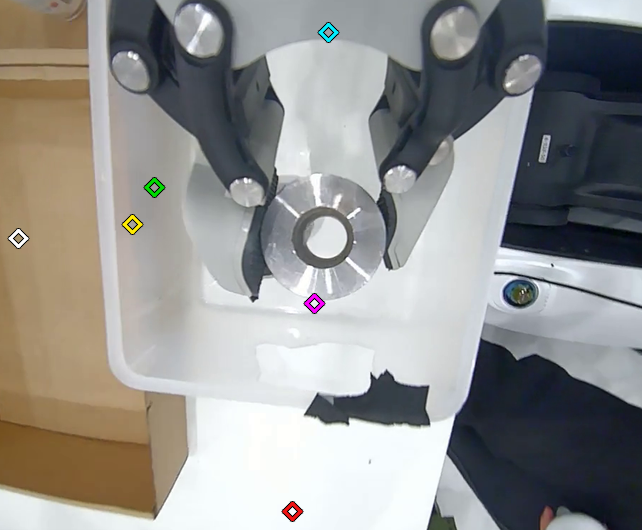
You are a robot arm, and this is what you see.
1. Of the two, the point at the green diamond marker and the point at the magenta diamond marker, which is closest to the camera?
The point at the green diamond marker
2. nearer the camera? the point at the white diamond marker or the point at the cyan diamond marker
The point at the cyan diamond marker
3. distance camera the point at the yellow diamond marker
About 0.178 metres
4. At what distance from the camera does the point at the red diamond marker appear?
About 0.332 metres
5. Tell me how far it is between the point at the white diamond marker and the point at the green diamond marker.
About 0.168 metres
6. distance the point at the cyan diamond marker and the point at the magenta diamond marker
About 0.223 metres
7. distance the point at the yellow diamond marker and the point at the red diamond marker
About 0.320 metres
